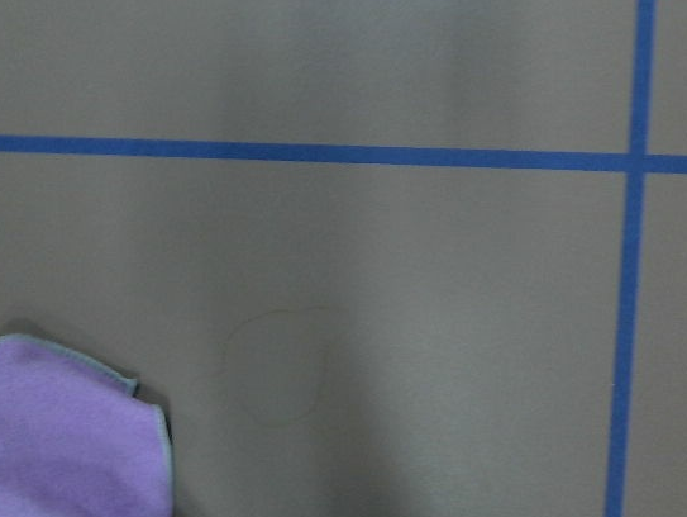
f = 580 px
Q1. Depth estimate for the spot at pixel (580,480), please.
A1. 341 millimetres

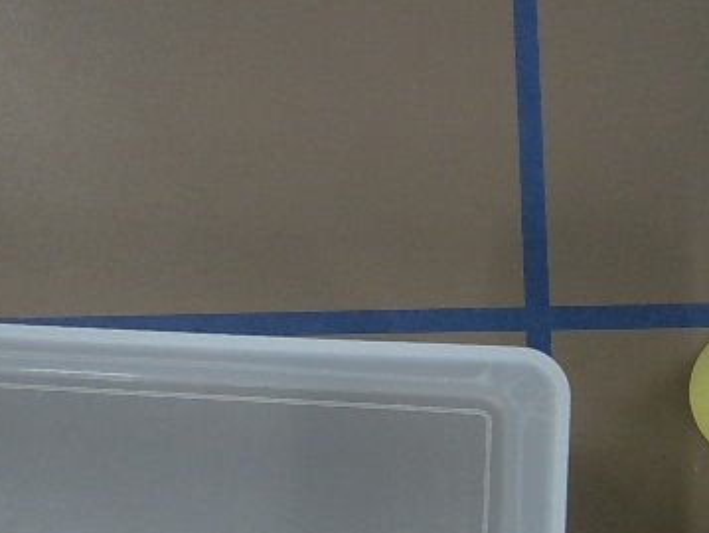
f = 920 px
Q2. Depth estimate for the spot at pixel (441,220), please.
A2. 380 millimetres

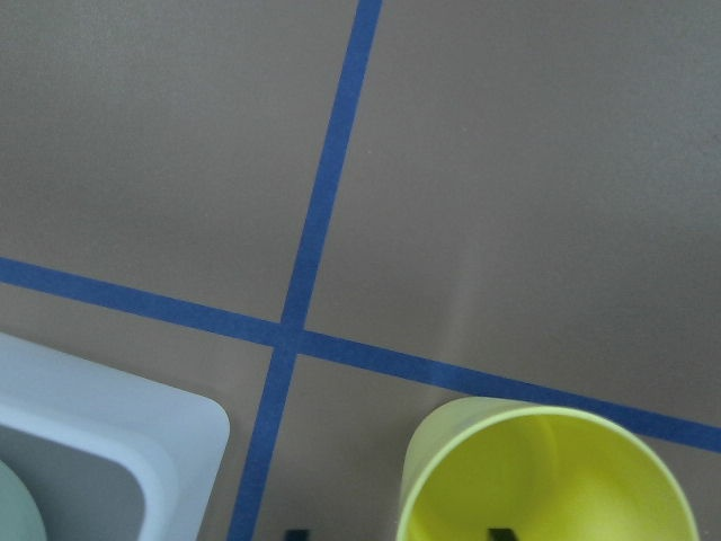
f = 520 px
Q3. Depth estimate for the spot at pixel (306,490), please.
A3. 204 millimetres

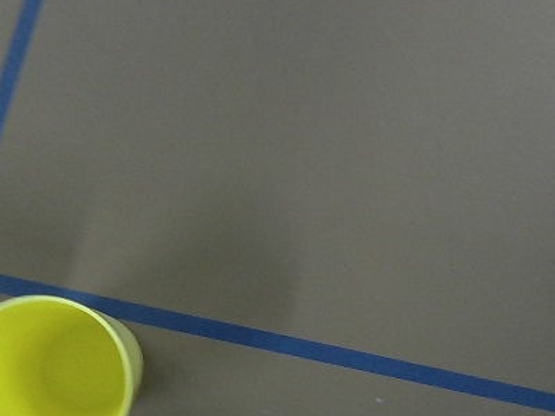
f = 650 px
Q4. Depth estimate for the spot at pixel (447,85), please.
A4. 361 millimetres

